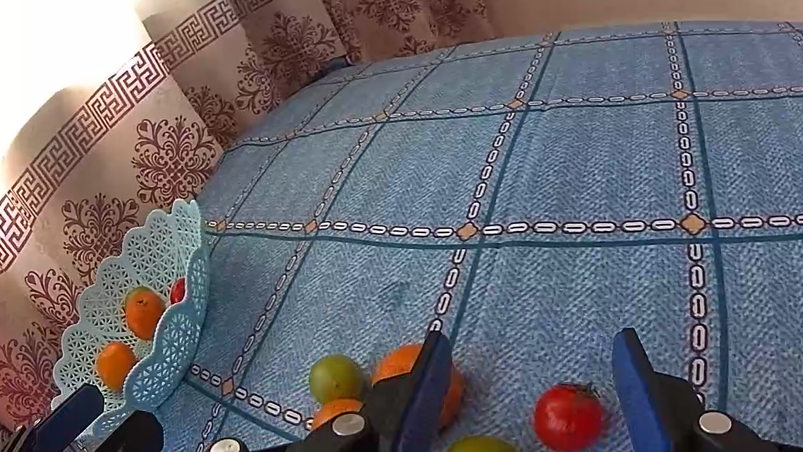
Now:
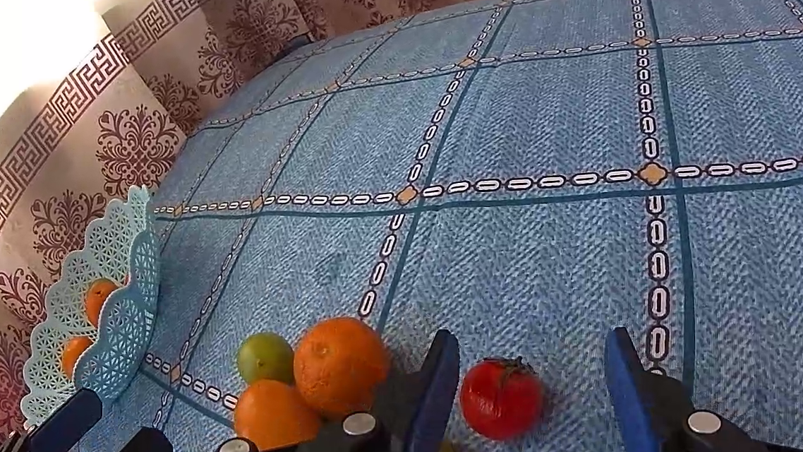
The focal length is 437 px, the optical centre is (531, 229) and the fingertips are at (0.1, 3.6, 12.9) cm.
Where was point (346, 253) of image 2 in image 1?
[409, 283]
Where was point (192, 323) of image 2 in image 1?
[245, 339]
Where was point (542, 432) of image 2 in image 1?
[600, 446]
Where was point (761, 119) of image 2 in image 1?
[787, 175]
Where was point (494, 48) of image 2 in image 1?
[540, 91]
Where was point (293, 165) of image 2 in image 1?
[347, 193]
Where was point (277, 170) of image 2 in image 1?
[331, 196]
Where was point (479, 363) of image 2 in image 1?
[551, 388]
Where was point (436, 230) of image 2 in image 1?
[498, 266]
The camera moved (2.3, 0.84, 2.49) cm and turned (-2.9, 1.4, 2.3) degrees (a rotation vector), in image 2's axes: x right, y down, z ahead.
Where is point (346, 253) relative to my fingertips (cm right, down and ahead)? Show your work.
Same point in image 1: (409, 283)
Lens distortion: too large to triangulate
Estimated depth ≈ 21.3 cm
Right of the camera ≈ -9.7 cm
Down from the camera ≈ 1.3 cm
From the fingertips = (right, down, depth) − fingertips = (-9.7, 1.3, 21.3) − (0.1, 3.6, 12.9) = (-9.8, -2.3, 8.4) cm
Is that point where the fingertips would close? no
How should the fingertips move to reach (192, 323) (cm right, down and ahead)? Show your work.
Same point in image 1: (245, 339)
Lens distortion: too large to triangulate
Estimated depth ≈ 20.6 cm
Right of the camera ≈ -21.1 cm
Down from the camera ≈ 5.8 cm
From the fingertips = (right, down, depth) − fingertips = (-21.1, 5.8, 20.6) − (0.1, 3.6, 12.9) = (-21.2, 2.2, 7.7) cm
Is that point where the fingertips would close? no
